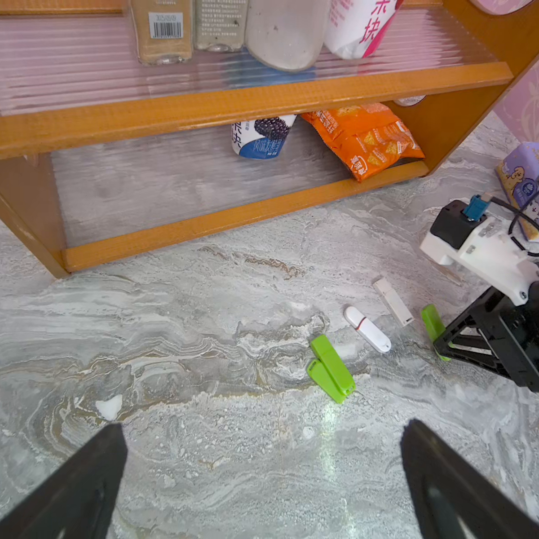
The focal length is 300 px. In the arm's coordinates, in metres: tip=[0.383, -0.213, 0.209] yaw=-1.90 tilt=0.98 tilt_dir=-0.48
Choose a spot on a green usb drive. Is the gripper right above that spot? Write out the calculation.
Green usb drive: pixel (332, 368)
Going straight down, the gripper lands at: (217, 437)
Error right in the picture ≈ 0.109 m
Error up in the picture ≈ 0.055 m
Picture right, in the arm's axes = (cos(yaw), sin(yaw)) = (cos(-1.90), sin(-1.90)) = (-0.323, -0.946)
Picture up, in the arm's axes = (-sin(yaw), cos(yaw)) = (0.946, -0.323)
Move = error right × picture right + error up × picture up = 0.109 × (-0.323, -0.946) + 0.055 × (0.946, -0.323) = (0.017, -0.121) m
Target = tip + move = (0.383, -0.213) + (0.017, -0.121) = (0.400, -0.334) m
Distance to move = √(0.017² + (-0.121)²) = 0.122 m
Lined up (within 0.02 m)? 0.122 ≥ 0.02, so no
